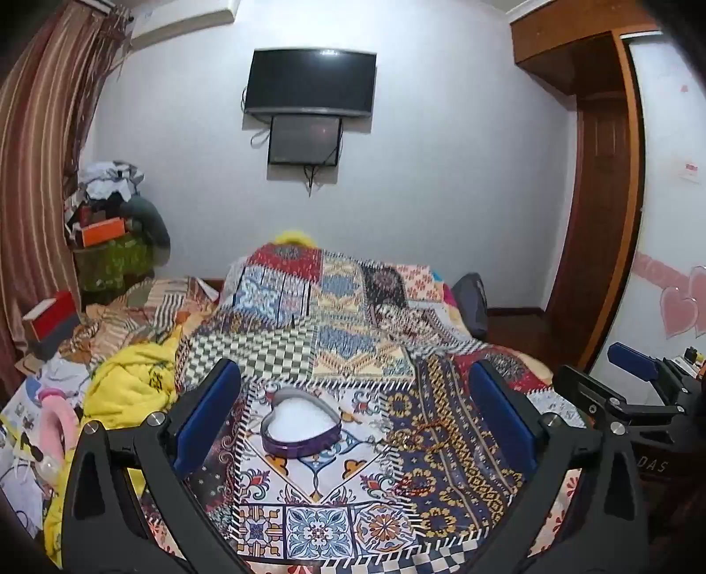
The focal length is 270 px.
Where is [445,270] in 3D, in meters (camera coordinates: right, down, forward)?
(0.631, -0.101, 1.799)

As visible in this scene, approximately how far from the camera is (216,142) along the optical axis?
131.5cm

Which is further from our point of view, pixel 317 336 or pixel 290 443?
pixel 317 336

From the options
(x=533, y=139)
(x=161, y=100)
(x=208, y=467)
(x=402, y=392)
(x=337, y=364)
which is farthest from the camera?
(x=533, y=139)

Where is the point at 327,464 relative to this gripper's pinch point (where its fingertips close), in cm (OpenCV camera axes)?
(-3.1, 17.8, 13.8)

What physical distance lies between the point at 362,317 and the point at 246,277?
0.36 meters

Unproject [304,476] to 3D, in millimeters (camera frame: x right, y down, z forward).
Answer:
(-56, 216, 246)

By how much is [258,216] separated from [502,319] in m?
1.95

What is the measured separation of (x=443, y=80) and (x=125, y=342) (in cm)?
208.2

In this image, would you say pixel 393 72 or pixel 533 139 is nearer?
pixel 393 72

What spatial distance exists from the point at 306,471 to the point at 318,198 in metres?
1.47

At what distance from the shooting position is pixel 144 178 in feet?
4.23

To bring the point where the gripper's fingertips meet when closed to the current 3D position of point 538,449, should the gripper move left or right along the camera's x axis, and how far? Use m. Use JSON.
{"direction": "right", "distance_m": 0.056}

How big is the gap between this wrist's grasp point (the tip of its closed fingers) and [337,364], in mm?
325

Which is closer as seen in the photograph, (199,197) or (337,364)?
(337,364)

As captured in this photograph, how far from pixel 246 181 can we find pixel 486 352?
150.5 centimetres

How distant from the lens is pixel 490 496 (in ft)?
0.71

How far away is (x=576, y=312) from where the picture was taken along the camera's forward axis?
5.064 ft

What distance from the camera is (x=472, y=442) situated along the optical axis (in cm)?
31.3

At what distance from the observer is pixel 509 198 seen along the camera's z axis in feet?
5.40

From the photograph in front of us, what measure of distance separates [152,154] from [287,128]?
0.94m

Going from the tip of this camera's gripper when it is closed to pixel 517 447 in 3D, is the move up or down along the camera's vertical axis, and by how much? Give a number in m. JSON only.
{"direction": "down", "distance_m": 0.019}

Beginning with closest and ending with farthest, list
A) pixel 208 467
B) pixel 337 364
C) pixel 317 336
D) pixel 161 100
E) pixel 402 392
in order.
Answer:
pixel 208 467 → pixel 402 392 → pixel 337 364 → pixel 317 336 → pixel 161 100

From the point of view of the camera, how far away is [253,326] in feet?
2.07

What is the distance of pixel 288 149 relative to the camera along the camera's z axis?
52.60 inches

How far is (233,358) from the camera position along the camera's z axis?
0.43 metres

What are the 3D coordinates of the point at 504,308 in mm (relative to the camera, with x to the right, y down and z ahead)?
(1237, 196, 1996)
